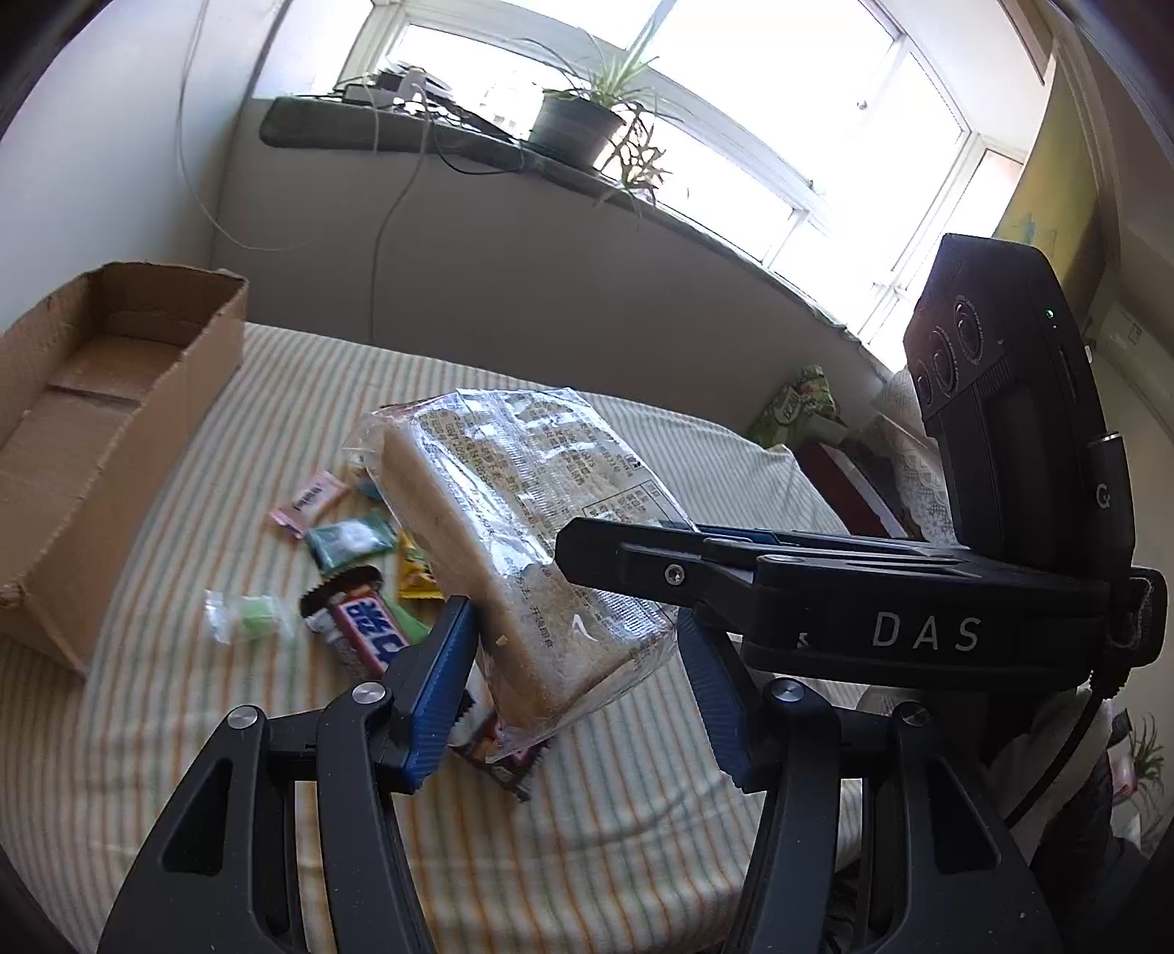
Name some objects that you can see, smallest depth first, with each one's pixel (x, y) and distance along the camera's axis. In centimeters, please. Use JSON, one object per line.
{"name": "yellow candy wrapper", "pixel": [416, 580], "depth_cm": 20.1}
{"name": "pink candy wrapper", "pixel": [324, 489], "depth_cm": 21.3}
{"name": "potted green plant", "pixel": [573, 125], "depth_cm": 51.3}

